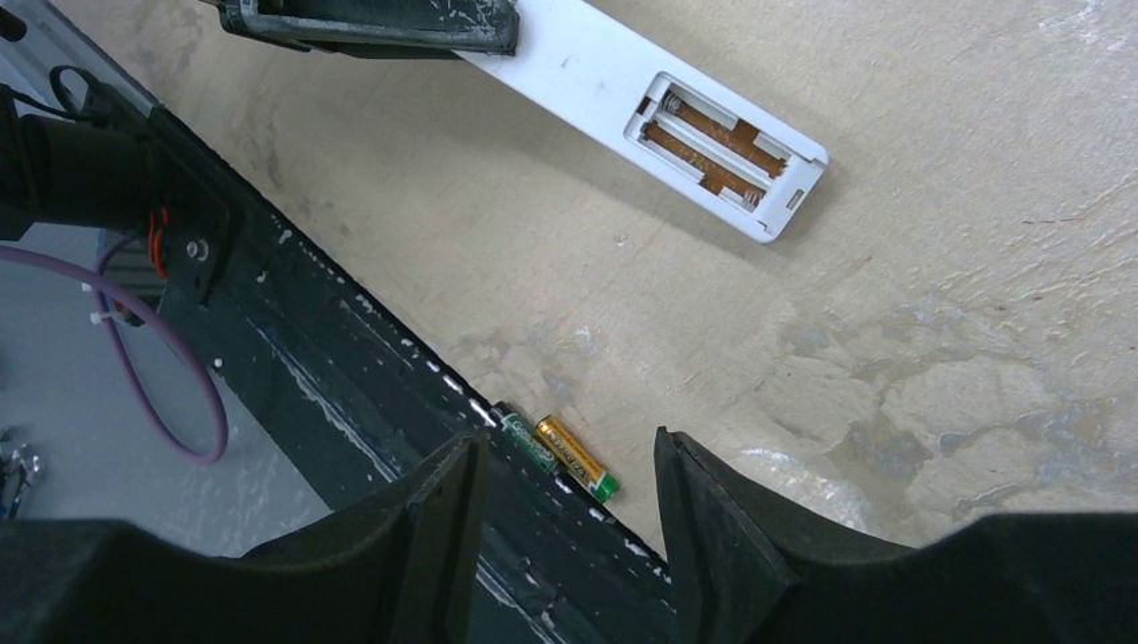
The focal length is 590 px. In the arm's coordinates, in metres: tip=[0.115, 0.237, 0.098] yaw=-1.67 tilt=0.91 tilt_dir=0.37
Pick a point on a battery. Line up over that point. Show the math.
Battery: at (583, 466)
Spot straight below the gripper: (689, 392)
Offset right in the image ≈ -0.042 m
Offset up in the image ≈ -0.032 m
Image right, in the arm's axes = (cos(yaw), sin(yaw)) = (cos(-1.67), sin(-1.67)) = (-0.099, -0.995)
Image up, in the arm's axes = (-sin(yaw), cos(yaw)) = (0.995, -0.099)
Move = offset right × image right + offset up × image up = -0.042 × (-0.099, -0.995) + (-0.032) × (0.995, -0.099) = (-0.028, 0.045) m
New position = tip + move = (0.115, 0.237) + (-0.028, 0.045) = (0.087, 0.282) m
Distance to move = √((-0.028)² + 0.045²) = 0.053 m
Lined up before the move (within 0.02 m)? 0.053 ≥ 0.02, so no
